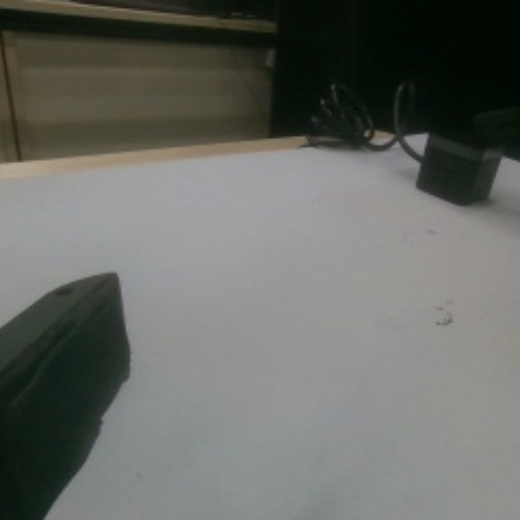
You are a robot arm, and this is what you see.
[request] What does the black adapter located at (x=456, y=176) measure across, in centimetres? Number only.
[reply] 7
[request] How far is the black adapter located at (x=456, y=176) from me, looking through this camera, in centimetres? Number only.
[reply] 44
